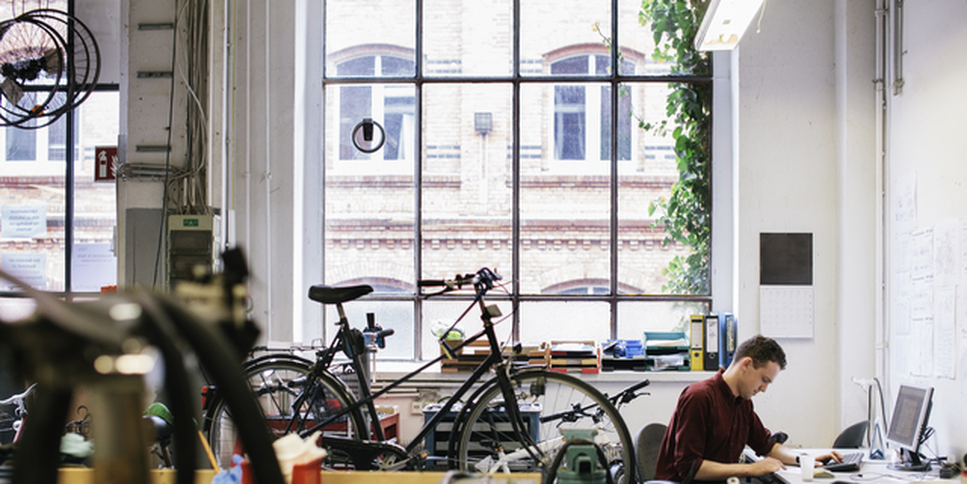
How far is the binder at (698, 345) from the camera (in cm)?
454.7
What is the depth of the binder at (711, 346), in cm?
453.9
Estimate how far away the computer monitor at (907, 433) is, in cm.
315.4
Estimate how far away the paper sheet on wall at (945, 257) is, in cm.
340.4
